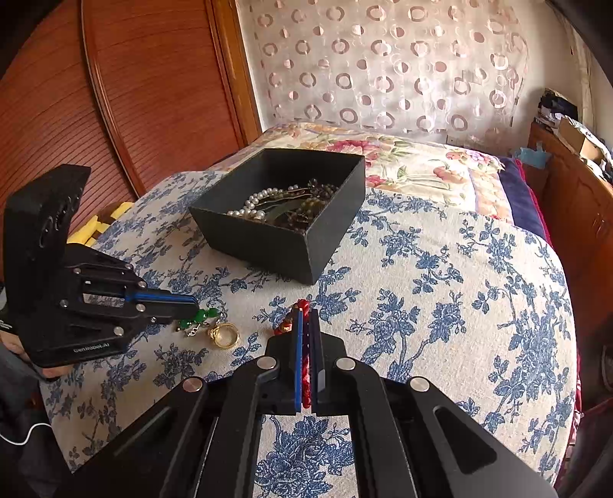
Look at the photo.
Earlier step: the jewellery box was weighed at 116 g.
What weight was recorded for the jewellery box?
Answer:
The recorded weight was 116 g.
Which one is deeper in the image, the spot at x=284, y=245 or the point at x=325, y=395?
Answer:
The spot at x=284, y=245
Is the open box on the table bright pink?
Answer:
No, the open box is dark grey or black.
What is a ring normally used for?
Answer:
Wearing on a finger
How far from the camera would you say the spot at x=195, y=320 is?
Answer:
Roughly 6.8 in
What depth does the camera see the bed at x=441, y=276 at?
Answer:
Roughly 6.9 in
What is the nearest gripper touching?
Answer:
It appears to have a red beaded item between its jaws.
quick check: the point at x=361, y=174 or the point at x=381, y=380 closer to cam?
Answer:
The point at x=381, y=380
